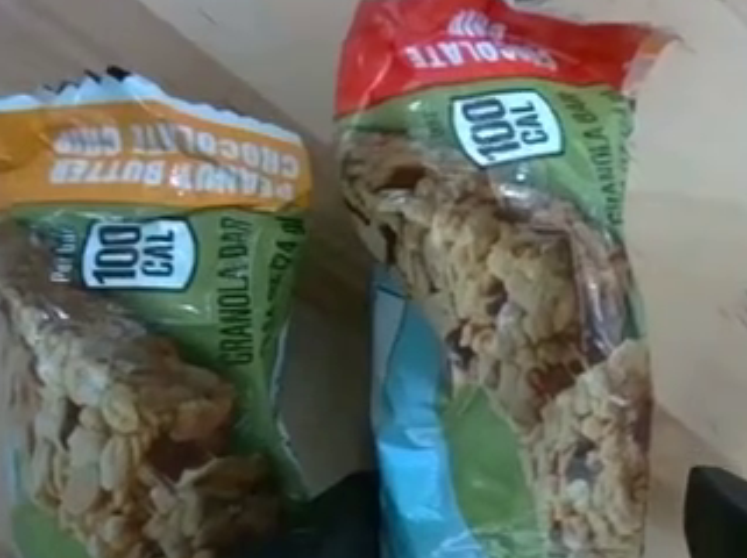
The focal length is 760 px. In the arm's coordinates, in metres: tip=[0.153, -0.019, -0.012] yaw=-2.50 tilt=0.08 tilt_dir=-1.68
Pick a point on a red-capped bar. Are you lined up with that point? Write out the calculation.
Red-capped bar: pixel (506, 384)
Where the gripper would land: (550, 509)
Error right in the picture ≈ -0.010 m
Error up in the picture ≈ 0.027 m
Picture right, in the arm's axes = (cos(yaw), sin(yaw)) = (cos(-2.50), sin(-2.50)) = (-0.801, -0.598)
Picture up, in the arm's axes = (-sin(yaw), cos(yaw)) = (0.598, -0.801)
Move = error right · picture right + error up · picture up = -0.010 · (-0.801, -0.598) + 0.027 · (0.598, -0.801) = (0.024, -0.016) m
Goal = tip + move = (0.153, -0.019) + (0.024, -0.016) = (0.177, -0.035) m
Distance to move = √(0.024² + (-0.016)²) = 0.029 m
Lined up (within 0.02 m)? 0.029 ≥ 0.02, so no
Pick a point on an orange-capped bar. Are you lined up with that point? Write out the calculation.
Orange-capped bar: pixel (119, 347)
Where the gripper would land: (550, 509)
Error right in the picture ≈ -0.049 m
Error up in the picture ≈ 0.030 m
Picture right, in the arm's axes = (cos(yaw), sin(yaw)) = (cos(-2.50), sin(-2.50)) = (-0.801, -0.598)
Picture up, in the arm's axes = (-sin(yaw), cos(yaw)) = (0.598, -0.801)
Move = error right · picture right + error up · picture up = -0.049 · (-0.801, -0.598) + 0.030 · (0.598, -0.801) = (0.057, 0.005) m
Goal = tip + move = (0.153, -0.019) + (0.057, 0.005) = (0.210, -0.014) m
Distance to move = √(0.057² + 0.005²) = 0.057 m
Lined up (within 0.02 m)? 0.057 ≥ 0.02, so no
